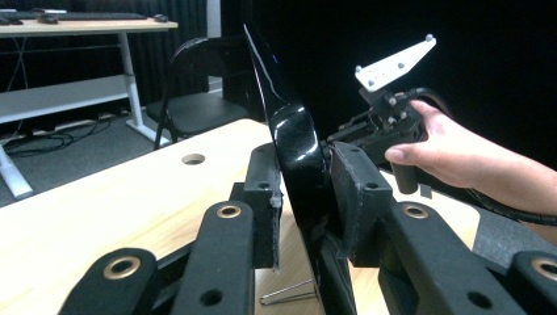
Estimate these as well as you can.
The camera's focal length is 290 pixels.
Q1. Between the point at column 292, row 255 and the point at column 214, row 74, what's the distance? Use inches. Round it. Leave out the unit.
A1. 37

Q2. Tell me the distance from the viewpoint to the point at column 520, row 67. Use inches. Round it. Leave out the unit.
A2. 29

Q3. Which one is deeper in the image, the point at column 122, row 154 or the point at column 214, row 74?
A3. point at column 122, row 154

